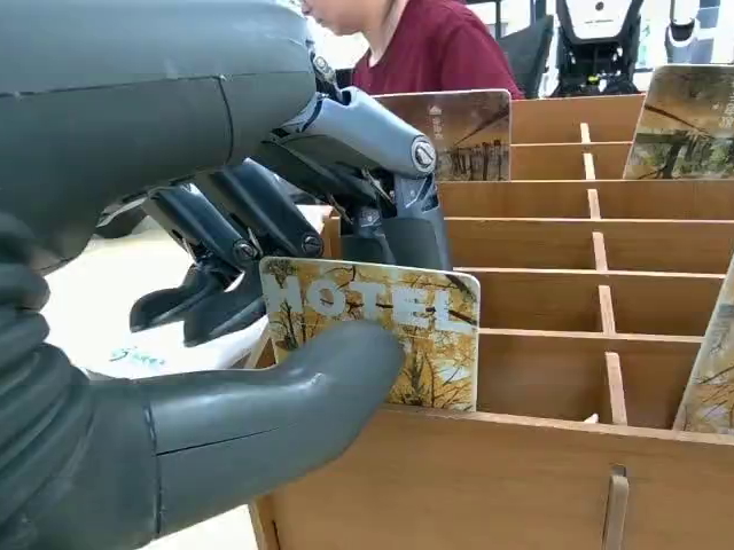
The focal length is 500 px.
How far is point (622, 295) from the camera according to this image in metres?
0.16

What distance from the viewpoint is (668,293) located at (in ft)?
0.51

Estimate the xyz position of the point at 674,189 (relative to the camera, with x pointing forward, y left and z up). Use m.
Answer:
(0.185, -0.120, 0.033)

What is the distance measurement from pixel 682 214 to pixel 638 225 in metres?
0.03

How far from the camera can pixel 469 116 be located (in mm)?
200

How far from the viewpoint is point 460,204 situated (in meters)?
0.22

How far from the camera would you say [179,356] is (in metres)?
0.27

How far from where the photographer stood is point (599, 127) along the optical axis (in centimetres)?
23.0

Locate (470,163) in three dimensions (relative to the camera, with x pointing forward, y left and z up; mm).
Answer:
(211, -45, 48)

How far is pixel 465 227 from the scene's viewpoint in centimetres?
19.7

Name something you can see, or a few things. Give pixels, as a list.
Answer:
- glossy card (435,353)

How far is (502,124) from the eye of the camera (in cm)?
19.8
